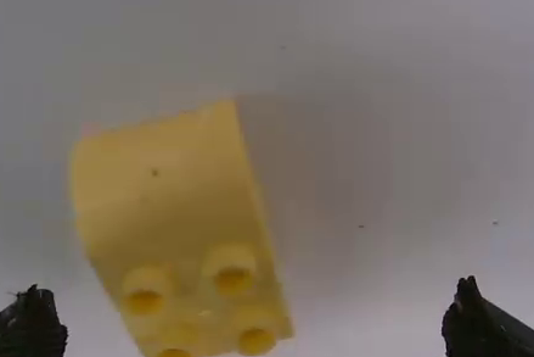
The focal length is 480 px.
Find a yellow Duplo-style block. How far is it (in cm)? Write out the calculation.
Position in the image: (170, 202)
Edges: (91, 266), (265, 221)
Span in pixels = √((265 - 91)² + (266 - 221)²) = 180 px
Actual span ≈ 3.2 cm
Depth = focal length · actual span / span in pixels = 480 · 3.2 / 180 = 8.5 cm
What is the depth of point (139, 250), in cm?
8.4
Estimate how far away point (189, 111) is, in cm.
9.3
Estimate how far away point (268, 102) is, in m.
0.10
